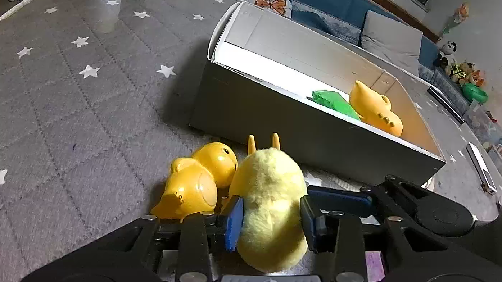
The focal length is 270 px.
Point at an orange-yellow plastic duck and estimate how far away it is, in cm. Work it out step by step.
Pixel: (198, 180)
Opposite edges: (170, 171), (217, 191)
Apparent size = sqrt((217 - 170)^2 + (191 - 171)^2) = 51 px
Physical size: about 3.2 cm
Depth = focal length * physical size / apparent size = 270 * 3.2 / 51 = 16.9 cm
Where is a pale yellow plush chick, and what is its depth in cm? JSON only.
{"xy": [270, 201], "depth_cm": 13.4}
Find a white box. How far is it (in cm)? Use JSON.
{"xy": [342, 133], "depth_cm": 22.4}
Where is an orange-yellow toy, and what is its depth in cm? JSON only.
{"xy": [376, 108], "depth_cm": 33.2}
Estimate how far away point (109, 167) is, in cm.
17.1
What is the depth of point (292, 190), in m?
0.14
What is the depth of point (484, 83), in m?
1.80
